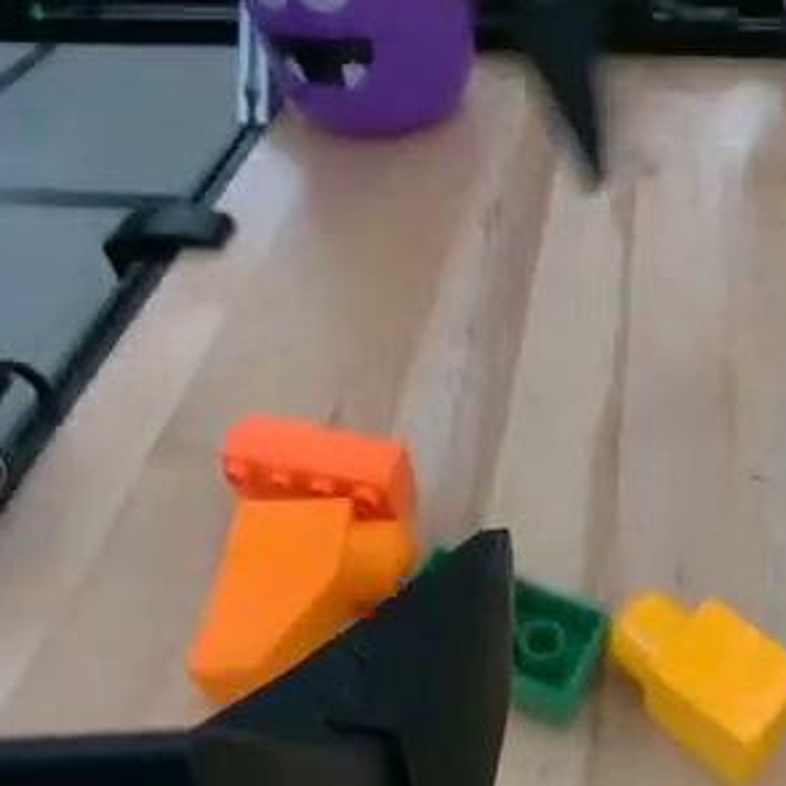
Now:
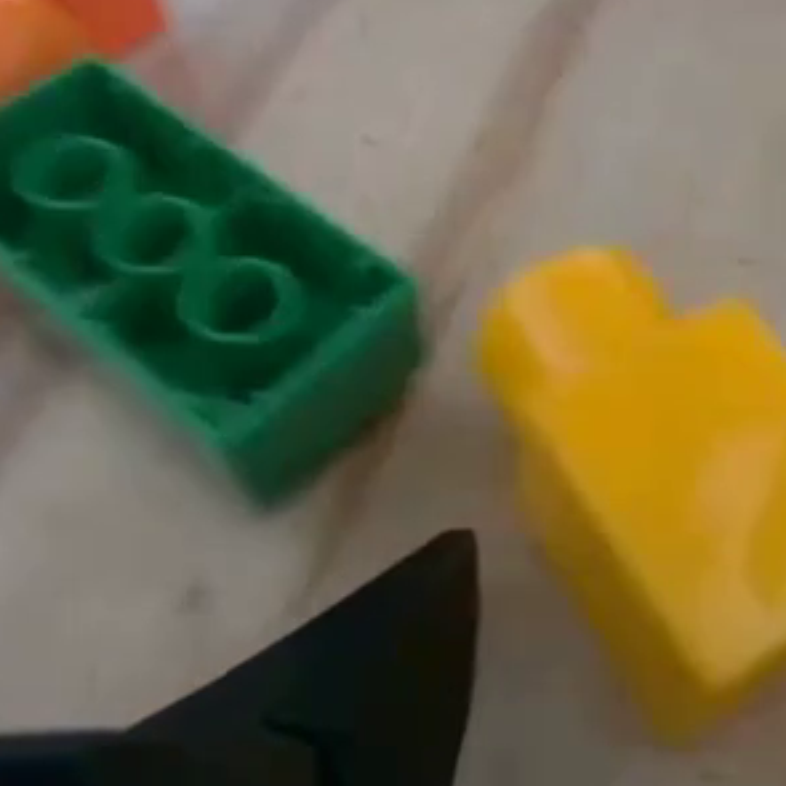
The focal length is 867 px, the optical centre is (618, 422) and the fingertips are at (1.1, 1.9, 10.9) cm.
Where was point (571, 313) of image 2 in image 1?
[649, 626]
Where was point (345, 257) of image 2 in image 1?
[576, 613]
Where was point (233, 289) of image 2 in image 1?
[535, 634]
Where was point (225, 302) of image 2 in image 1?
[532, 640]
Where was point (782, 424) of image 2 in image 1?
[743, 645]
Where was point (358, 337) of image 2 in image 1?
[592, 649]
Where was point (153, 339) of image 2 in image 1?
[517, 661]
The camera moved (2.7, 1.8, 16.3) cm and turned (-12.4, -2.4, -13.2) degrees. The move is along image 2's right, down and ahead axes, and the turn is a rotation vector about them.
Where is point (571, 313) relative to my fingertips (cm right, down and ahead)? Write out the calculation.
In image 1: (649, 626)
Lens distortion: small
With the camera's turn undone = (649, 626) rotated by (12.4, 2.4, 13.2) degrees = (659, 442)
Shift in y = 442 − 313 = 129 px
Pixels from centre = 442 − 422 = 20 px
Depth = (focal length × move down − pixels from centre × move ahead) ÷ shift = (867 × 1.8 − 20 × 16.3) ÷ 129 = (1560.6 − 326) ÷ 129 = 1234.6 ÷ 129 = 9.6 cm
Right of the camera = (x − centre x) × depth ÷ focal length = (571 − 618) × 9.6 ÷ 867 = -0.5 cm
Down from the camera = (y − centre y) × depth ÷ focal length = (313 − 422) × 9.6 ÷ 867 = -1.2 cm
Offset = (right, down, depth) − fingertips = (-0.5, -1.2, 9.6) − (1.1, 1.9, 10.9) = (-1.6, -3.1, -1.3) cm
Between the fingers? no
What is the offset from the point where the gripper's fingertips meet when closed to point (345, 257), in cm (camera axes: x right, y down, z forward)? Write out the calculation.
In image 1: (576, 613)
Lens distortion: small
With the camera's turn undone = (576, 613) rotated by (12.4, 2.4, 13.2) degrees = (593, 414)
Shift in x = 593 − 345 = 248 px
Pixels from centre = 593 − 618 = -25 px
Depth = (focal length × move right − pixels from centre × move ahead) ÷ shift = (867 × 2.7 − (-25) × 16.3) ÷ 248 = (2340.9 − (-407.5)) ÷ 248 = 2748.4 ÷ 248 = 11.1 cm
Right of the camera = (x − centre x) × depth ÷ focal length = (345 − 618) × 11.1 ÷ 867 = -3.5 cm
Down from the camera = (y − centre y) × depth ÷ focal length = (257 − 422) × 11.1 ÷ 867 = -2.1 cm
Offset = (right, down, depth) − fingertips = (-3.5, -2.1, 11.1) − (1.1, 1.9, 10.9) = (-4.6, -4.0, 0.2) cm
Between the fingers? no
